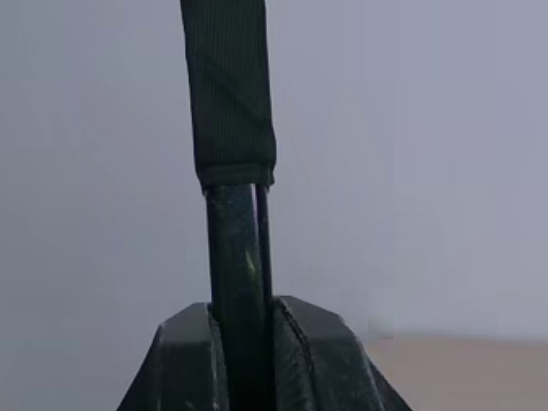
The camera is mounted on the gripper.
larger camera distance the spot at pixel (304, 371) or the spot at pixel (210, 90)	the spot at pixel (210, 90)
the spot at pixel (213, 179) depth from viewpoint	96 mm
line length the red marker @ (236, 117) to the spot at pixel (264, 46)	12 mm
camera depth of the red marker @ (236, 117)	96 mm
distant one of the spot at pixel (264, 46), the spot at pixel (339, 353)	the spot at pixel (264, 46)
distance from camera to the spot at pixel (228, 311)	92 mm
